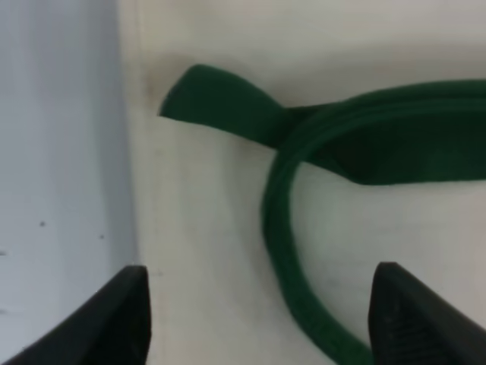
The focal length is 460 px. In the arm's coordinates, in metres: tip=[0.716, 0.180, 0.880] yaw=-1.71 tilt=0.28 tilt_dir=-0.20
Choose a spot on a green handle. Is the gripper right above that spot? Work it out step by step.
Green handle: at (278, 211)
Where the gripper would land: (248, 211)
Offset right in the picture: about 0.015 m
Offset up in the picture: about 0.001 m
Picture right, in the arm's axes = (cos(yaw), sin(yaw)) = (cos(-1.71), sin(-1.71)) = (-0.139, -0.990)
Picture up, in the arm's axes = (-sin(yaw), cos(yaw)) = (0.990, -0.139)
Move = offset right * picture right + offset up * picture up = 0.015 * (-0.139, -0.990) + 0.001 * (0.990, -0.139) = (-0.001, -0.015) m
Goal = tip + move = (0.716, 0.180) + (-0.001, -0.015) = (0.715, 0.165) m
Distance to move = sqrt((-0.001)^2 + (-0.015)^2) = 0.015 m
Lined up (within 0.02 m)? 0.015 < 0.02, so yes
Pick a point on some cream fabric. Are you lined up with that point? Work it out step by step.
Cream fabric: at (206, 229)
Where the gripper would land: (248, 211)
Offset right in the picture: about -0.024 m
Offset up in the picture: about -0.010 m
Picture right, in the arm's axes = (cos(yaw), sin(yaw)) = (cos(-1.71), sin(-1.71)) = (-0.139, -0.990)
Picture up, in the arm's axes = (-sin(yaw), cos(yaw)) = (0.990, -0.139)
Move = offset right * picture right + offset up * picture up = -0.024 * (-0.139, -0.990) + (-0.010) * (0.990, -0.139) = (-0.007, 0.025) m
Goal = tip + move = (0.716, 0.180) + (-0.007, 0.025) = (0.709, 0.205) m
Distance to move = sqrt((-0.007)^2 + 0.025^2) = 0.026 m
Lined up (within 0.02 m)? 0.026 >= 0.02, so no
